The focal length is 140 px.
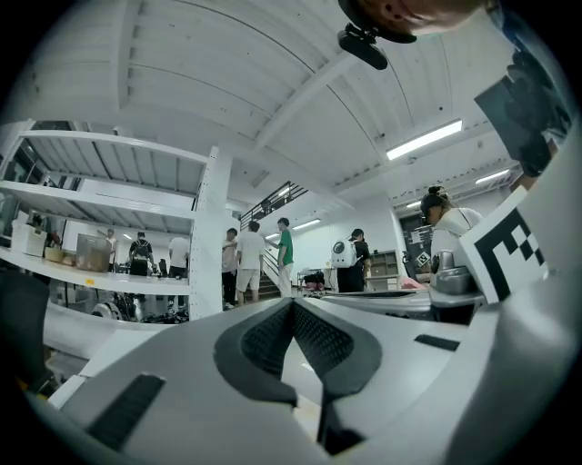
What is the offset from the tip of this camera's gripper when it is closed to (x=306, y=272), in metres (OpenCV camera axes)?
(0.513, 1.249, 4.261)

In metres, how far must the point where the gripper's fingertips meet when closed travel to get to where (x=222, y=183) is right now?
1.470

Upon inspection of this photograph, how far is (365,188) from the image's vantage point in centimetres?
308.1

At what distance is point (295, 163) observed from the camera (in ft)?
7.286

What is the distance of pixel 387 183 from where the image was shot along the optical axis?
2.858m

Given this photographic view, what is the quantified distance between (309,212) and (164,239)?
5.450m

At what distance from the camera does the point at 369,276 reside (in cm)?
312.1

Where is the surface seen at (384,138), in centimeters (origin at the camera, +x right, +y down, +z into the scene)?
(141.8, -143.4, 161.0)

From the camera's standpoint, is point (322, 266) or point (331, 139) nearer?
point (331, 139)

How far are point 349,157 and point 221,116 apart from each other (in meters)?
2.041

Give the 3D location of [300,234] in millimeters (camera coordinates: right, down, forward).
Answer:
(345, 88, 4920)

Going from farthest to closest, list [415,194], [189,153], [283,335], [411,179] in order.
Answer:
[415,194] → [411,179] → [189,153] → [283,335]

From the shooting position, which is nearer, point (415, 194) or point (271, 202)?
point (415, 194)

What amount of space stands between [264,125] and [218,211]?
1278mm

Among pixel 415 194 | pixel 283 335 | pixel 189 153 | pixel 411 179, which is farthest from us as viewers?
pixel 415 194

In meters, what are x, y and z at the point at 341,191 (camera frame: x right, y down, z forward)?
(1.091, -0.894, 2.804)

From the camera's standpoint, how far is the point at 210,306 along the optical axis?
3.156ft

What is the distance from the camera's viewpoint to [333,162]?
7.281ft

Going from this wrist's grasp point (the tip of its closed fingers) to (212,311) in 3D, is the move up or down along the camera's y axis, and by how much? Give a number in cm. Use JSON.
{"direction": "down", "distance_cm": 60.3}

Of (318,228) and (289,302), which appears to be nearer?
(289,302)

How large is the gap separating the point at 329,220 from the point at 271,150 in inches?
115.31

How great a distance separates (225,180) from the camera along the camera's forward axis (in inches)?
51.55

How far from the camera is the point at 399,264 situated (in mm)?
2719

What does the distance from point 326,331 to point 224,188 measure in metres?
1.489

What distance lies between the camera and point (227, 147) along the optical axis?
1.397 metres

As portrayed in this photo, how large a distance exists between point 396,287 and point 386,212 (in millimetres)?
1886

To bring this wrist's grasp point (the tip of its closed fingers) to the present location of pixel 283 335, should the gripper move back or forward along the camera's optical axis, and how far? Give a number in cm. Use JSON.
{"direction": "back", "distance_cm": 1.9}
